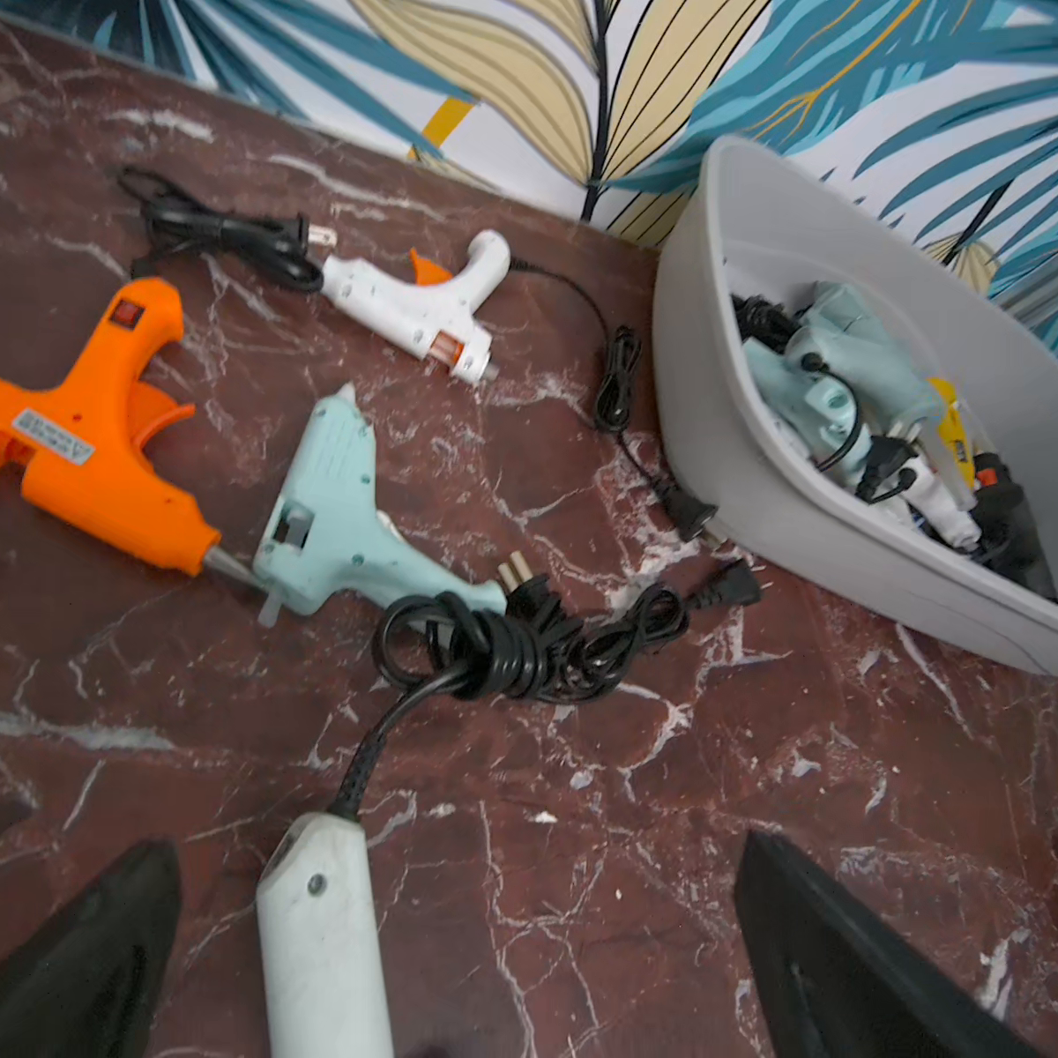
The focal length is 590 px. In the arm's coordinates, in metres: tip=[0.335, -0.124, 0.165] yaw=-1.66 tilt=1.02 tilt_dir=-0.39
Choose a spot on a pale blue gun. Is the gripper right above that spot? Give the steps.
Pale blue gun: pixel (344, 513)
Where the gripper would land: (301, 860)
Error right in the image ~ 0.008 m
Error up in the image ~ 0.127 m
Image right, in the arm's axes = (cos(yaw), sin(yaw)) = (cos(-1.66), sin(-1.66)) = (-0.089, -0.996)
Image up, in the arm's axes = (-sin(yaw), cos(yaw)) = (0.996, -0.089)
Move = error right * image right + error up * image up = 0.008 * (-0.089, -0.996) + 0.127 * (0.996, -0.089) = (0.126, -0.019) m
Goal = tip + move = (0.335, -0.124) + (0.126, -0.019) = (0.461, -0.143) m
Distance to move = sqrt(0.126**2 + (-0.019)**2) = 0.127 m
Lined up (within 0.02 m)? 0.127 >= 0.02, so no
